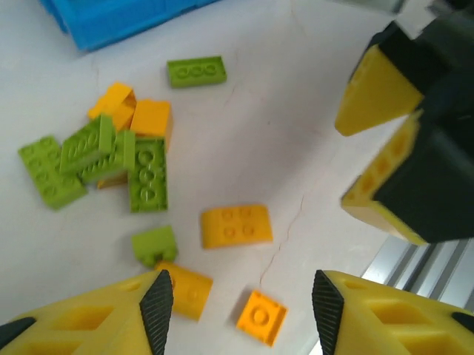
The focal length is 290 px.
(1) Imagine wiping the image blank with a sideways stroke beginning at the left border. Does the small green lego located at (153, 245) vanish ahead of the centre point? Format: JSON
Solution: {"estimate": "yes"}
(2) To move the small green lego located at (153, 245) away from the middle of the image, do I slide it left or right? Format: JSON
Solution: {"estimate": "left"}
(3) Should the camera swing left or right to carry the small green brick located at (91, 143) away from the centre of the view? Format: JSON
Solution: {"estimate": "right"}
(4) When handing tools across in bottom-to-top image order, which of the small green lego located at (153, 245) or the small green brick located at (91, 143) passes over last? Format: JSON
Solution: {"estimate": "the small green brick"}
